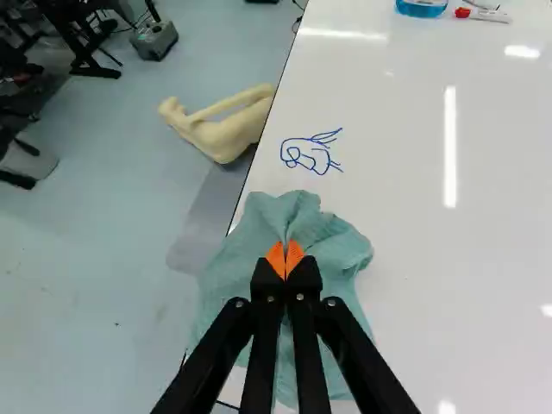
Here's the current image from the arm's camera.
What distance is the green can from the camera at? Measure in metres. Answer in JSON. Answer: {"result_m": null}
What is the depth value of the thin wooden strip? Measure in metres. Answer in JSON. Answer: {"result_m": null}
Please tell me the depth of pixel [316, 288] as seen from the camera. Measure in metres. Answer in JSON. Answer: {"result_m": 0.133}
